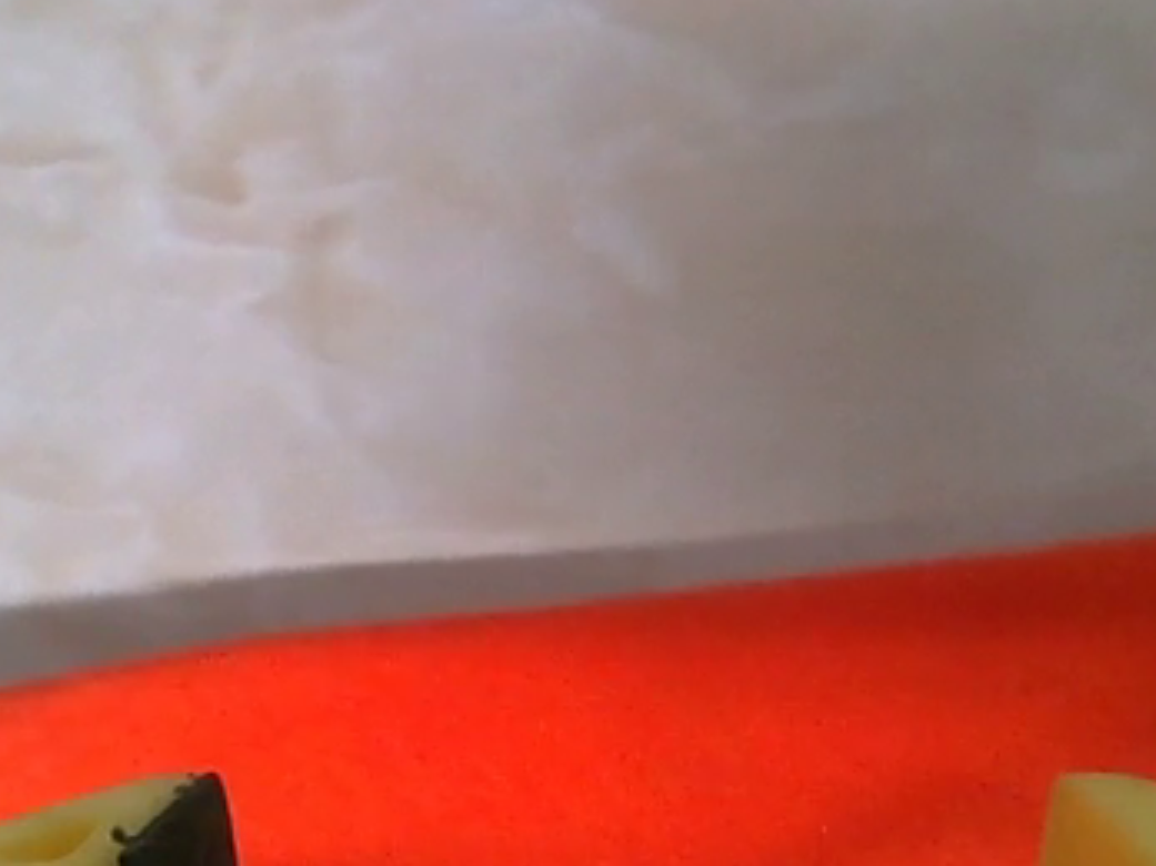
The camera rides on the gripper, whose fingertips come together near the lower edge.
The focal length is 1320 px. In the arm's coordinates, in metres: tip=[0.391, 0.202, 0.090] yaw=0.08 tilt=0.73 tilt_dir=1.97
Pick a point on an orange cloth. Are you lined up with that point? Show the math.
Orange cloth: at (651, 864)
Where the gripper would land, going straight down: (787, 769)
Gap right in the picture ≈ -0.017 m
Gap up in the picture ≈ -0.011 m
Picture right, in the arm's axes = (cos(yaw), sin(yaw)) = (cos(0.08), sin(0.08)) = (0.997, 0.080)
Picture up, in the arm's axes = (-sin(yaw), cos(yaw)) = (-0.080, 0.997)
Move = gap right × picture right + gap up × picture up = -0.017 × (0.997, 0.080) + (-0.011) × (-0.080, 0.997) = (-0.016, -0.012) m
Target = tip + move = (0.391, 0.202) + (-0.016, -0.012) = (0.375, 0.190) m
Length of the move = √((-0.016)² + (-0.012)²) = 0.02000 m
Lined up (within 0.02 m)? 0.02000 ≥ 0.02, so no
